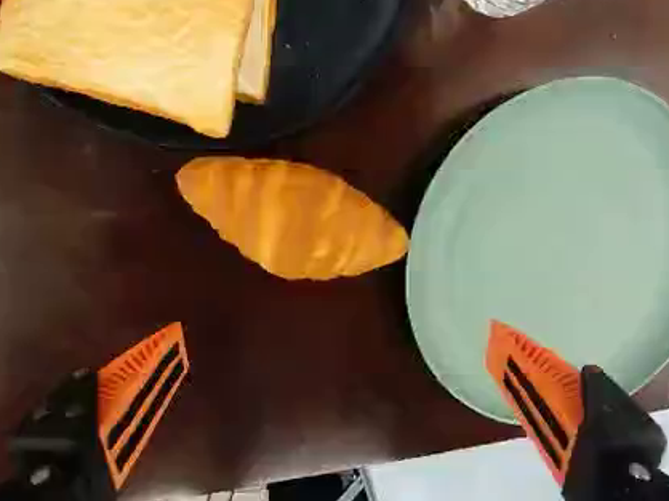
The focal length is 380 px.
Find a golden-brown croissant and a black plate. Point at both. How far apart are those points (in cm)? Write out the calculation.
Golden-brown croissant: pixel (295, 220), depth: about 20.7 cm
Black plate: pixel (372, 13), depth: about 22.4 cm
Gap in the image plane: about 13.1 cm
Depth gap = 22.4 - 20.7 = 1.7 cm
Distance = sqrt(gap in the image plane^2 + depth gap^2) = sqrt(13.1^2 + 1.7^2) = 13.2 cm
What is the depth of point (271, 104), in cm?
22.7
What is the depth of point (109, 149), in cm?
22.3
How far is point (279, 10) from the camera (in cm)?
22.2
